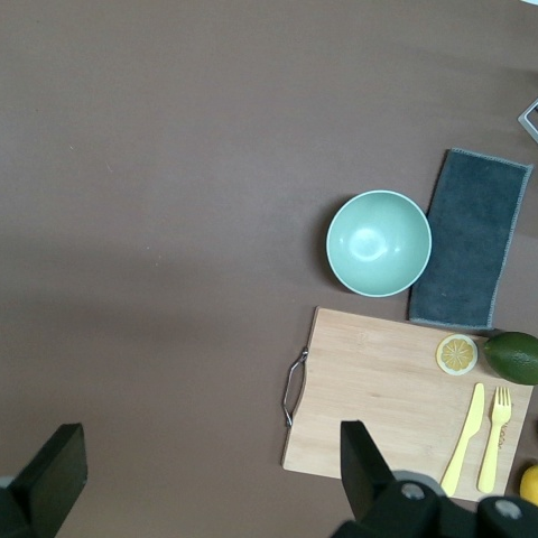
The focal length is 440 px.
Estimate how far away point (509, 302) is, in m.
0.603
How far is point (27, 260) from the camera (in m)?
0.574
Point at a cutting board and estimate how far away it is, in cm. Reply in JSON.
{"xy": [372, 372], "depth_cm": 59.7}
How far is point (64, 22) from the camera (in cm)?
54.4
